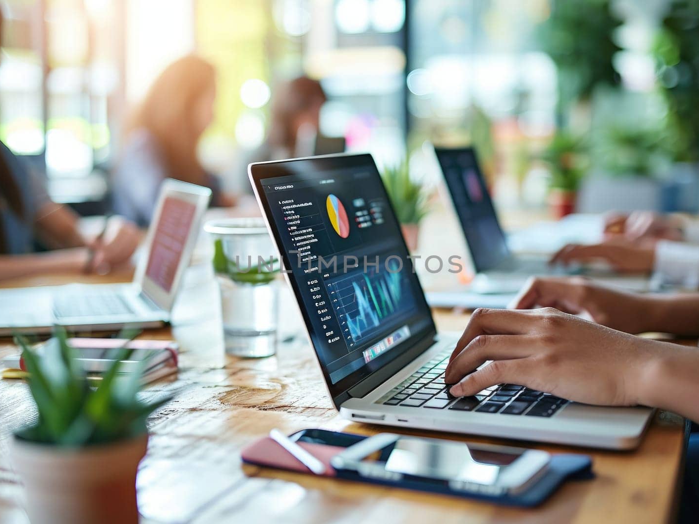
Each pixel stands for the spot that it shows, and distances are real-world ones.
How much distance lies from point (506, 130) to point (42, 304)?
16.5 ft

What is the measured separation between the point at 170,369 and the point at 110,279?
2.84 ft

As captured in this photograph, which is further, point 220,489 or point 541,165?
point 541,165

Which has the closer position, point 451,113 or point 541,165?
point 541,165

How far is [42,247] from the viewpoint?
8.53 ft

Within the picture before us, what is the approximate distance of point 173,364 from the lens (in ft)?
3.37

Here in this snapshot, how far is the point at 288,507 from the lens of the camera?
2.01ft

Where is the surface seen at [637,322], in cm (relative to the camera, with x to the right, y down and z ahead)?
(46, 10, 120)

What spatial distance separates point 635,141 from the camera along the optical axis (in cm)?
515

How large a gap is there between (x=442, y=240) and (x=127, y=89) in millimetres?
2772

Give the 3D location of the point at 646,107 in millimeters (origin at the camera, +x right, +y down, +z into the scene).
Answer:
(2309, -1204, 5819)

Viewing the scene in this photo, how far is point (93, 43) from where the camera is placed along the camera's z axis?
4230mm

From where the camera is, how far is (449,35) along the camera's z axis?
6.12 meters

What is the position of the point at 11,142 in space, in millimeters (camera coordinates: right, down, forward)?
(-1681, -594, 3710)

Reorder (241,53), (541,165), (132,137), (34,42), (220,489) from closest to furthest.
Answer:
1. (220,489)
2. (132,137)
3. (34,42)
4. (541,165)
5. (241,53)

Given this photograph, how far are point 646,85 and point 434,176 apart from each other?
4534 mm

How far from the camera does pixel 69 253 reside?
6.56 feet

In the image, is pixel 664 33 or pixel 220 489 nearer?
pixel 220 489

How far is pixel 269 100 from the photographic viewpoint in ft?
19.3

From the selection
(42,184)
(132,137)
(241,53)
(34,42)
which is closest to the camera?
(42,184)

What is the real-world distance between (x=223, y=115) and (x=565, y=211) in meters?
2.94

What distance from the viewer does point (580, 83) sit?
5427mm

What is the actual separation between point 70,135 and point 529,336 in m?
3.80
